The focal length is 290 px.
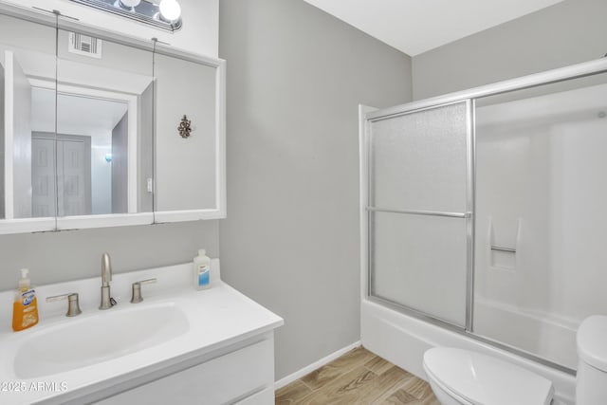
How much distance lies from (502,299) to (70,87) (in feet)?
9.46

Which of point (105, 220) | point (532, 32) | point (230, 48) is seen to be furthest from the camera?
point (532, 32)

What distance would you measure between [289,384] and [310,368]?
174 millimetres

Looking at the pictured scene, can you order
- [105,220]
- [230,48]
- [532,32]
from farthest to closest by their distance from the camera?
[532,32] > [230,48] > [105,220]

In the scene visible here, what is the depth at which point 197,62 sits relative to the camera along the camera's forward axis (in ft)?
4.36

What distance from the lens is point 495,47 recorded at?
7.09 feet

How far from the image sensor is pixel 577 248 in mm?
1937

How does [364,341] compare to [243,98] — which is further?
[364,341]

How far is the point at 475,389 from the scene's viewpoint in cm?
120

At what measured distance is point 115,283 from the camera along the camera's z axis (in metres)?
1.17

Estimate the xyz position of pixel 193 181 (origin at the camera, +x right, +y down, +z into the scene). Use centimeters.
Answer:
(-50, -9, 133)

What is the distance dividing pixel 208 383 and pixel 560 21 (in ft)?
9.09

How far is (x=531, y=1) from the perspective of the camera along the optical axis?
1.86m

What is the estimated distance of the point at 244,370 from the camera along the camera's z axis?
37.5 inches

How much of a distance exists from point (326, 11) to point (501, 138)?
62.6 inches

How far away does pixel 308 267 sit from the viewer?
191cm

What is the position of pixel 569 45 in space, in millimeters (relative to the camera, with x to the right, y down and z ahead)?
(1692, -1001, 1867)

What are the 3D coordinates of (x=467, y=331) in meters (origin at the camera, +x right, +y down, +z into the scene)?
(0.94, 0.74, 1.69)

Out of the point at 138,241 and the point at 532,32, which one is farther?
the point at 532,32

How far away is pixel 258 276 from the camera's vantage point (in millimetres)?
1674

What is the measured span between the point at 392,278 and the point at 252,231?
110 centimetres

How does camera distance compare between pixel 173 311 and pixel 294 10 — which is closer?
pixel 173 311

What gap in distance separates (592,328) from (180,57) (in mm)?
2021
